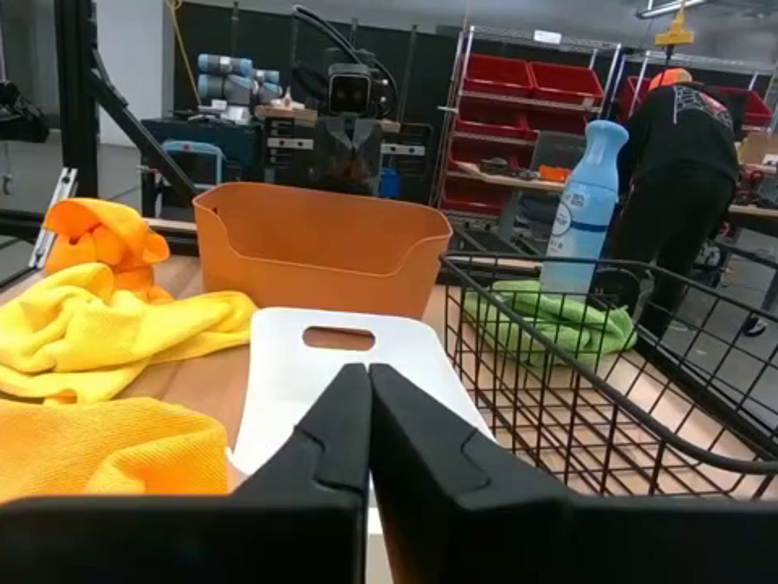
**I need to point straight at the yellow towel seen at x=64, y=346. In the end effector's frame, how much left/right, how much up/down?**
left: 20.7 cm; down: 12.1 cm

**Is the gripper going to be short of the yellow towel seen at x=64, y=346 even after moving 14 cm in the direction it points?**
yes

